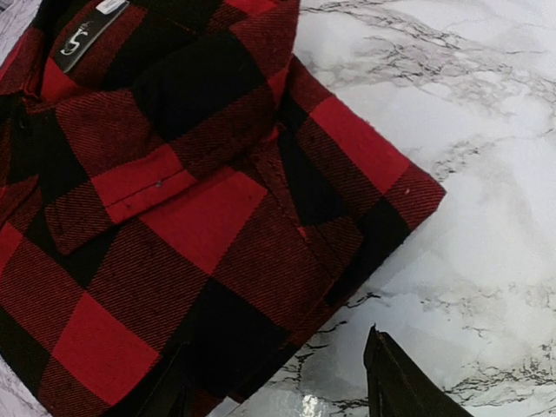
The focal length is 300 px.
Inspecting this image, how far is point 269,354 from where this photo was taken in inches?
3.84

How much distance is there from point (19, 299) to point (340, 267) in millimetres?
133

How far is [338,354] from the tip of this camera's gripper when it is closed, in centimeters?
3.4

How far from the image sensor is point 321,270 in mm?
98

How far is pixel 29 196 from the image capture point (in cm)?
9.8

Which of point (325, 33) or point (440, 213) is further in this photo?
point (325, 33)

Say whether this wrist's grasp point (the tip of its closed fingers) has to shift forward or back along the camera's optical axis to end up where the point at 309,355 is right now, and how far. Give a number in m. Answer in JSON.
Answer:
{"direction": "forward", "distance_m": 0.022}

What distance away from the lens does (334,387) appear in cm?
11.0

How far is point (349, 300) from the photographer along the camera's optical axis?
0.376ft

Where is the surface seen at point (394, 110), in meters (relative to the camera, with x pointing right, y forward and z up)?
(0.054, 0.119, 0.042)

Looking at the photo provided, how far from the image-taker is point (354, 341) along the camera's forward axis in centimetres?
11.1

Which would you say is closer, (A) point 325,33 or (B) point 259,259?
(B) point 259,259

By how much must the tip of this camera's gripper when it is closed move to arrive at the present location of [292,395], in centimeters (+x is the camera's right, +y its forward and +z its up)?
(0.8, 2.1, -3.2)

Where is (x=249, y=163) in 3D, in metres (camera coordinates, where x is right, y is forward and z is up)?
(-0.008, 0.110, 0.016)

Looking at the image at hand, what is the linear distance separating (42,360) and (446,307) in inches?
6.87

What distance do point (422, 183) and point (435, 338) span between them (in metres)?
0.064

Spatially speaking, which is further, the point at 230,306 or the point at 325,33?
the point at 325,33

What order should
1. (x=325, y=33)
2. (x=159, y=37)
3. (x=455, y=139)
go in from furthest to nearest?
1. (x=325, y=33)
2. (x=455, y=139)
3. (x=159, y=37)

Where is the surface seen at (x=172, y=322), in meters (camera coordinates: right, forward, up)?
(-0.036, 0.099, -0.042)

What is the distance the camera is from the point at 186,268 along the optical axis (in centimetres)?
10.1

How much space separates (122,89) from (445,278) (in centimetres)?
13.7

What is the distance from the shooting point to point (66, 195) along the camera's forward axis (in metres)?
0.096

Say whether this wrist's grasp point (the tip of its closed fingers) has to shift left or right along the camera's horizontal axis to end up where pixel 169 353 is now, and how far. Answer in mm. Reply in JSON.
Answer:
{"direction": "left", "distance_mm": 32}

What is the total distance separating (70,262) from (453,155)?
0.535ft

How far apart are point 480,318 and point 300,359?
0.079m

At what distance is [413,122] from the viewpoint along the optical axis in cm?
11.6

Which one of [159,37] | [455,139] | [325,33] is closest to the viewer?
[159,37]
